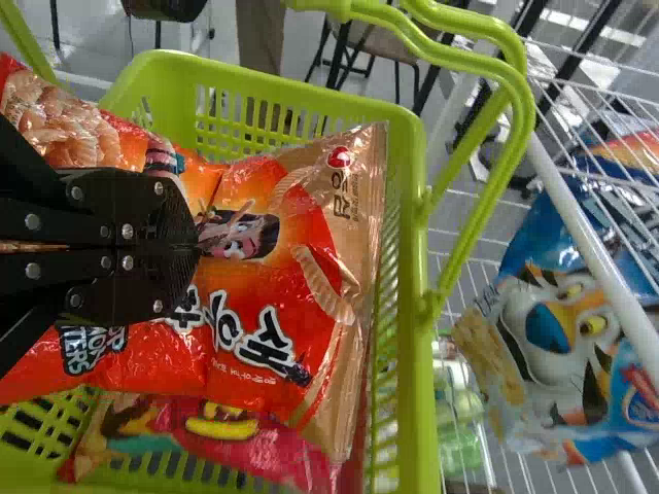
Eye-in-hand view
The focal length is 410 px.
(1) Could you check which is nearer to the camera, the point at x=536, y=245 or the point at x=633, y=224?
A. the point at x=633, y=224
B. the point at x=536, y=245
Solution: A
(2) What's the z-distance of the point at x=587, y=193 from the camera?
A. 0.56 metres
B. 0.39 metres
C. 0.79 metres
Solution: B
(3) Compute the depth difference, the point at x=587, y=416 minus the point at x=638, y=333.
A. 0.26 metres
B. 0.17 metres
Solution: B
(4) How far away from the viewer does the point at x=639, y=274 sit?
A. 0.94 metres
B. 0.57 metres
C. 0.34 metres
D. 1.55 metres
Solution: C
